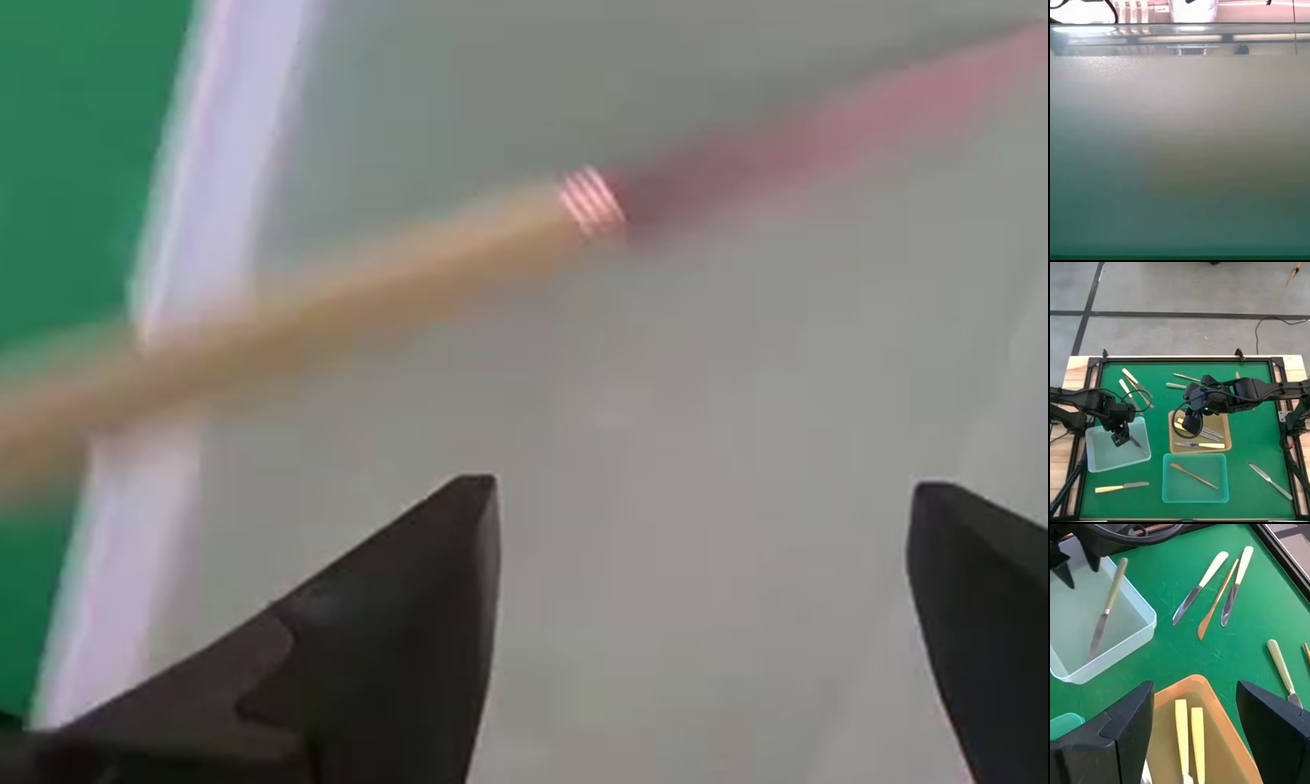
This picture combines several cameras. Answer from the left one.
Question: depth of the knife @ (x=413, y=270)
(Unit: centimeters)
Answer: About 16.3 cm from the camera.

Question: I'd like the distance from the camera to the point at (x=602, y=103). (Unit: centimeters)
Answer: Maybe 20.7 cm.

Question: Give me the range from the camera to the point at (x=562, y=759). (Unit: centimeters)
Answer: Maybe 26.4 cm.

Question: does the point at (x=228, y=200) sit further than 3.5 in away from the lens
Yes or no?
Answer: yes

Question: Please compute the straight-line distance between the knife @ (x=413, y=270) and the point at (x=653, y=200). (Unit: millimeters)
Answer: 72 mm

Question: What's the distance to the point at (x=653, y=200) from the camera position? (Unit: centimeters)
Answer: The point at (x=653, y=200) sits about 21.5 cm away.

